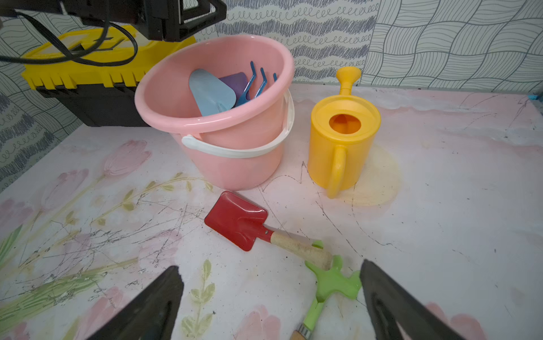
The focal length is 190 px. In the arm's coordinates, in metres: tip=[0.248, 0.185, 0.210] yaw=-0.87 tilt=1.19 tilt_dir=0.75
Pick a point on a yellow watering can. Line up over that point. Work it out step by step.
Yellow watering can: at (346, 118)
Spot straight below the gripper: (287, 318)
Gap right in the picture: about 0.102 m
Gap up in the picture: about 0.208 m
Picture right, in the arm's axes = (cos(yaw), sin(yaw)) = (cos(-0.87), sin(-0.87)) = (0.645, -0.764)
Picture up, in the arm's axes = (-sin(yaw), cos(yaw)) = (0.764, 0.645)
Move = gap right * picture right + gap up * picture up = 0.102 * (0.645, -0.764) + 0.208 * (0.764, 0.645) = (0.225, 0.056) m
Goal = tip + move = (0.248, 0.185) + (0.225, 0.056) = (0.473, 0.241) m
Length of the move = sqrt(0.225^2 + 0.056^2) = 0.232 m
Already lined up (within 0.02 m)? 0.232 >= 0.02, so no
